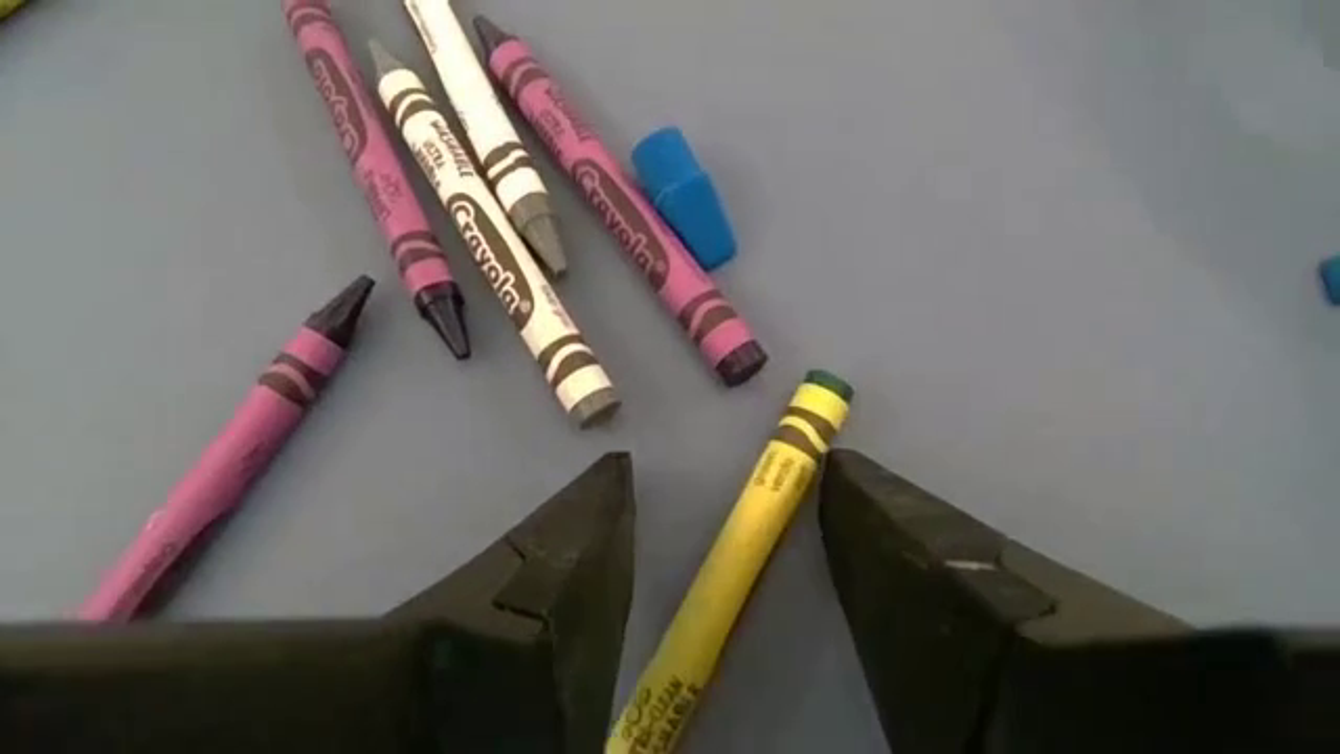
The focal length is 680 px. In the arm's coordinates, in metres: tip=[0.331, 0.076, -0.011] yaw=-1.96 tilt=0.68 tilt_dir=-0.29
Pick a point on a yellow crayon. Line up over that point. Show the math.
Yellow crayon: pixel (738, 549)
Going straight down, the gripper lands at: (734, 490)
Error right in the image ≈ 0.001 m
Error up in the image ≈ -0.009 m
Image right, in the arm's axes = (cos(yaw), sin(yaw)) = (cos(-1.96), sin(-1.96)) = (-0.379, -0.925)
Image up, in the arm's axes = (-sin(yaw), cos(yaw)) = (0.925, -0.379)
Move = error right × image right + error up × image up = 0.001 × (-0.379, -0.925) + (-0.009) × (0.925, -0.379) = (-0.009, 0.002) m
Goal = tip + move = (0.331, 0.076) + (-0.009, 0.002) = (0.322, 0.078) m
Distance to move = √((-0.009)² + 0.002²) = 0.009 m
Lined up before the move (within 0.02 m)? 0.009 < 0.02, so yes
